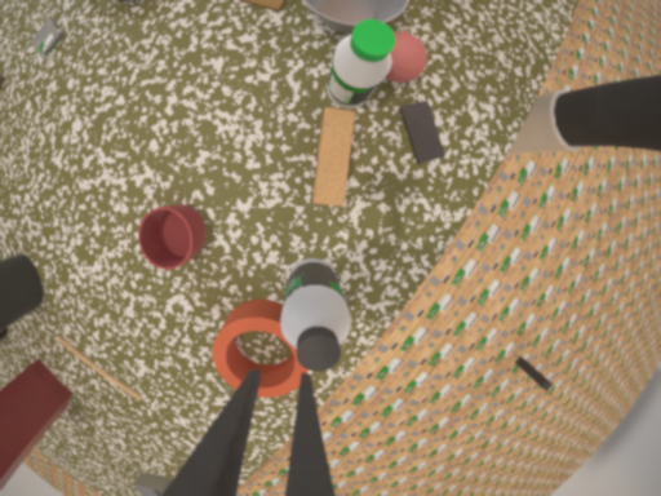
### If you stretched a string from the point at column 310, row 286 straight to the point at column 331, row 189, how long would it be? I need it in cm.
Around 9.0cm

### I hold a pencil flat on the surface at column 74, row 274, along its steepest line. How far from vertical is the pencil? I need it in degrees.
Around 90 deg

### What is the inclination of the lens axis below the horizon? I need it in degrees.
Around 76 deg

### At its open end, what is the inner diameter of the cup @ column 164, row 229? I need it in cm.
Around 5.8cm

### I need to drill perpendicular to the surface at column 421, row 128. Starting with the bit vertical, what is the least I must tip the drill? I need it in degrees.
Around 0 deg

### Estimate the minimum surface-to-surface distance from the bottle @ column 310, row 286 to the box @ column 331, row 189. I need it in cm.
Around 6.2cm

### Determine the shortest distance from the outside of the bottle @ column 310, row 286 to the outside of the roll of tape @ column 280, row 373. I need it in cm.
Around 1.2cm

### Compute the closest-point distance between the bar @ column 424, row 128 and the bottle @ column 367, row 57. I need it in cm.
Around 3.5cm

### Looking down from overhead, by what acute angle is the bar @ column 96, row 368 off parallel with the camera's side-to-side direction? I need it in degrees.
Around 32 deg

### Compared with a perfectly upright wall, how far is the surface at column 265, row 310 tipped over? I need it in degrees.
Around 0 deg

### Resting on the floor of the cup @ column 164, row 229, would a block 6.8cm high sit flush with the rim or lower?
No

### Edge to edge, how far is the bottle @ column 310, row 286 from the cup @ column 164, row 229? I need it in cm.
Around 10.1cm

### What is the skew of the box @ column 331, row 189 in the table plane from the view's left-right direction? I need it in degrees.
Around 83 deg

